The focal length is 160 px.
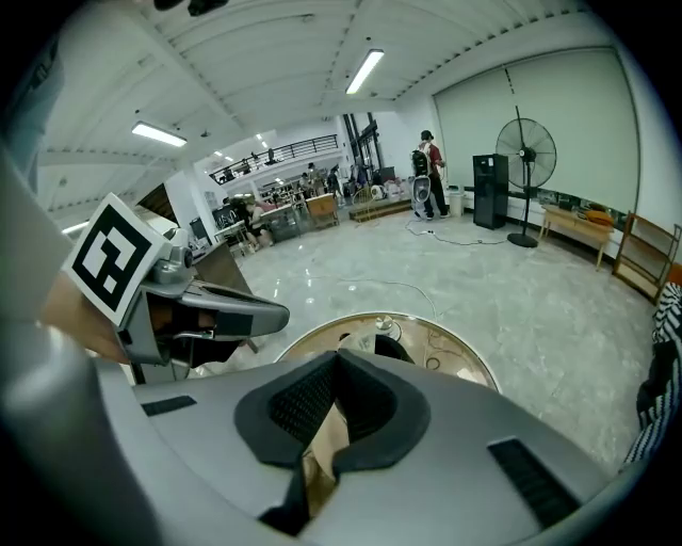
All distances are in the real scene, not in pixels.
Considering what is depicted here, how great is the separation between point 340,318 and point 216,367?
3.893ft

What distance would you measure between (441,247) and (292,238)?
313.4 centimetres

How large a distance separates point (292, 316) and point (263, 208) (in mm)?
3289

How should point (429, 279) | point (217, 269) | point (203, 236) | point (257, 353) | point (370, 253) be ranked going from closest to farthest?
point (217, 269) < point (257, 353) < point (429, 279) < point (370, 253) < point (203, 236)

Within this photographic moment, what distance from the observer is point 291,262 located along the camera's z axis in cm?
238.8

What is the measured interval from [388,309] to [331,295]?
53.3 centimetres

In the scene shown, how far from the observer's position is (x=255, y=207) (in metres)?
3.517

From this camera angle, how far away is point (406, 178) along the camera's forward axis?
13.066 feet

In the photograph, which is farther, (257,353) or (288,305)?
(288,305)

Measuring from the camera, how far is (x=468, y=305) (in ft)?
3.031

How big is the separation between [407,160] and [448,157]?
4.237ft

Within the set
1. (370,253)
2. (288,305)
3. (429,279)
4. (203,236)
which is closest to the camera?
(429,279)

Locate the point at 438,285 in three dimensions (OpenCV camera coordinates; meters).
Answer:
(0.812, 0.129, 1.186)

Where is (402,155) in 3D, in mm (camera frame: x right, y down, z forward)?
(1744, -3149, 3715)

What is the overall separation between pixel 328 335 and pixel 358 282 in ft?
3.381

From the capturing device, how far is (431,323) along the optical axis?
1.421 feet

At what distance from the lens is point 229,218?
3230mm

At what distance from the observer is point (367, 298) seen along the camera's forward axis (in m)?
1.298

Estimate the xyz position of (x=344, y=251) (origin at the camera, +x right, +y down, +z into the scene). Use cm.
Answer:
(8.3, -26.2, 227.8)

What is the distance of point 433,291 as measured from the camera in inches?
45.09

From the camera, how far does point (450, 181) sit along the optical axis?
2814 millimetres

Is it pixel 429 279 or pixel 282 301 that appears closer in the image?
pixel 429 279

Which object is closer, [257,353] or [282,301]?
[257,353]
